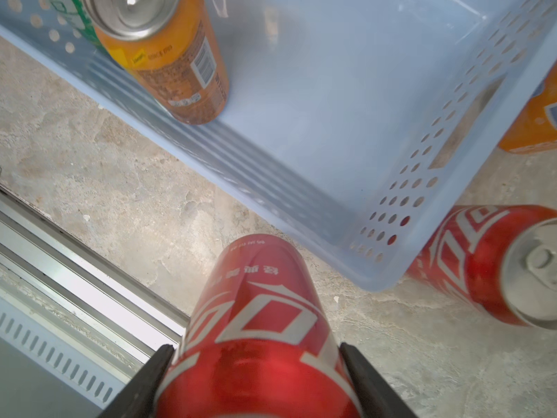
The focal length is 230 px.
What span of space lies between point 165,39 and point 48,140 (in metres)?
0.214

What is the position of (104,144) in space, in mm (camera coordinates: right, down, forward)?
(-183, -63, 232)

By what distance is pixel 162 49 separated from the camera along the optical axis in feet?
0.418

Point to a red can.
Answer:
(257, 289)

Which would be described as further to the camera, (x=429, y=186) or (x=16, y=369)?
(x=16, y=369)

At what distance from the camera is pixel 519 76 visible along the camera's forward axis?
0.516 ft

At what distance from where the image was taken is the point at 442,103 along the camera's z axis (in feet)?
0.719

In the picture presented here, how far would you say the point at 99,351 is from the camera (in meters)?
0.234

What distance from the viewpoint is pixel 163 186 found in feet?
0.771

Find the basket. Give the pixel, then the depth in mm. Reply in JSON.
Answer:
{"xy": [419, 182], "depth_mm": 181}

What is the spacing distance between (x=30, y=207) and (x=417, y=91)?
0.412 meters

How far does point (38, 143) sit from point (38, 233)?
91 mm

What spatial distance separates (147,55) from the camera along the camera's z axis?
12.7 centimetres

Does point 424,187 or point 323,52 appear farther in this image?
point 323,52

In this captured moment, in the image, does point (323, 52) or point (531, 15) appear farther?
point (323, 52)

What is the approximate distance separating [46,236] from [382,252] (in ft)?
1.090

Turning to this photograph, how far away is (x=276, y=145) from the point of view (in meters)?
0.237

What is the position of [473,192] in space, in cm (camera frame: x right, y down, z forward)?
(18.1, -1.4, 24.0)

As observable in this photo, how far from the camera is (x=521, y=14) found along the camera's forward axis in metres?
0.192
